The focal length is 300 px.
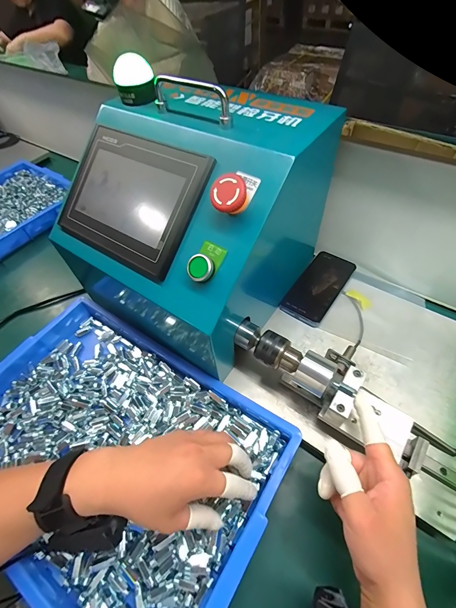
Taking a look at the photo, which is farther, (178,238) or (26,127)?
(26,127)

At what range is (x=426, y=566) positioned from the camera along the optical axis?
0.335 m

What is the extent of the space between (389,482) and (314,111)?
1.319 ft

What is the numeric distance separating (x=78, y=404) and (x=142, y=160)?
1.146ft

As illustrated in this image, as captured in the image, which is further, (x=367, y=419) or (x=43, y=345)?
(x=43, y=345)

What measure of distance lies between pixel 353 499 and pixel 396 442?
119mm

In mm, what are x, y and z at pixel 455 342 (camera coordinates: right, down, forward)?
(341, 58, 445)

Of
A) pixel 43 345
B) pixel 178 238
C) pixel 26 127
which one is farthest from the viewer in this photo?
pixel 26 127

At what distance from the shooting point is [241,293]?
525mm

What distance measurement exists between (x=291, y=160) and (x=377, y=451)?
0.299 m

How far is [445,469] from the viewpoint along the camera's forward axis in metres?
0.339

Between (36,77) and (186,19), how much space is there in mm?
754

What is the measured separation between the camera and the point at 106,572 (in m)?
0.322

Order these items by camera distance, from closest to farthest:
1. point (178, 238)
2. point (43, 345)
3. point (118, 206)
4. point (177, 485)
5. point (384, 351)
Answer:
point (177, 485) → point (178, 238) → point (118, 206) → point (384, 351) → point (43, 345)

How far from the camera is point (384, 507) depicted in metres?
0.259

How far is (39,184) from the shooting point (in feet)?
2.618

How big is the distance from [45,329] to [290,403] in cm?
40.2

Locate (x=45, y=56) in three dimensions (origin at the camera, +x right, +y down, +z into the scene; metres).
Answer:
(-0.863, -1.174, 1.406)

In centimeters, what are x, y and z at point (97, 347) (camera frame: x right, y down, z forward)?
(-21.7, 7.3, 49.4)

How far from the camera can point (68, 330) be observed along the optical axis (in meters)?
0.515

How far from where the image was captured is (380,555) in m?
0.243

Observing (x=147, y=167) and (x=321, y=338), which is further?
(x=321, y=338)

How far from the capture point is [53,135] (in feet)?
3.491
